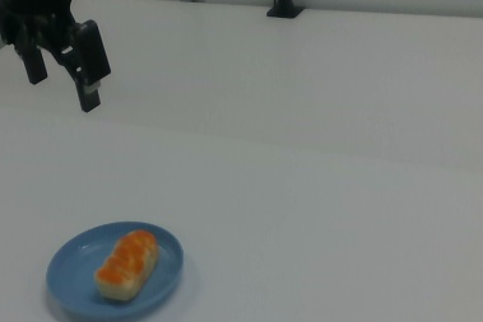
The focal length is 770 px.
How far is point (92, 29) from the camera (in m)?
0.74
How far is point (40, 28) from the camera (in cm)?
76.5
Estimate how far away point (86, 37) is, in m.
0.74
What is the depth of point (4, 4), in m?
0.75
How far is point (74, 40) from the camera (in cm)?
73.9
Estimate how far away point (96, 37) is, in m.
0.75
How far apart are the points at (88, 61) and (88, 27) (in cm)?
3.3
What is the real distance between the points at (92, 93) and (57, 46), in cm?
5.9
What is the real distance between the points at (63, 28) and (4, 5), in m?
0.06
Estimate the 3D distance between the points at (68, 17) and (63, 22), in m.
0.007
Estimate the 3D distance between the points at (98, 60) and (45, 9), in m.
0.07
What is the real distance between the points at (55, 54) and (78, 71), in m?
0.03
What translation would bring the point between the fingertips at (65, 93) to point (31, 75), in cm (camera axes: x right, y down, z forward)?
-4.0, -2.1, 1.3
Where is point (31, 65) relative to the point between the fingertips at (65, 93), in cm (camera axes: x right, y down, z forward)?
-3.9, -3.2, 0.8
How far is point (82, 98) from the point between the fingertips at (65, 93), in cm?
5.1
